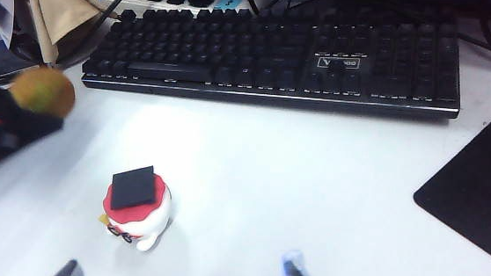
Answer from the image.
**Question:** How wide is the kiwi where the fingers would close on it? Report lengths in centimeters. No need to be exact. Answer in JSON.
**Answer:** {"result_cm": 5}

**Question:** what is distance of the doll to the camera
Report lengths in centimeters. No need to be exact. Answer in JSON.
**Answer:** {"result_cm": 32}

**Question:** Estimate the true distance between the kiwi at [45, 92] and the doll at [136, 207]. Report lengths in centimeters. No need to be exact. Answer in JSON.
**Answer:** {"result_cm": 13}

